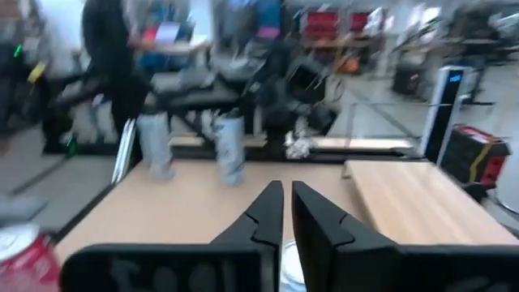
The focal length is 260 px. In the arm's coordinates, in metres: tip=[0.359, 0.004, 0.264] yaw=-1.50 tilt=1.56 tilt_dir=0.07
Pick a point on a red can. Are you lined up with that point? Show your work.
Red can: pixel (29, 264)
Where the gripper would land if it went straight down: below the image
Offset right in the image ~ -0.240 m
Offset up in the image ~ 0.103 m
Image right, in the arm's axes = (cos(yaw), sin(yaw)) = (cos(-1.50), sin(-1.50)) = (0.071, -0.997)
Image up, in the arm's axes = (-sin(yaw), cos(yaw)) = (0.997, 0.071)
Move = offset right * image right + offset up * image up = -0.240 * (0.071, -0.997) + 0.103 * (0.997, 0.071) = (0.086, 0.247) m
Target = tip + move = (0.359, 0.004) + (0.086, 0.247) = (0.445, 0.251) m
Distance to move = sqrt(0.086**2 + 0.247**2) = 0.262 m
Lined up (within 0.02 m)? 0.262 >= 0.02, so no
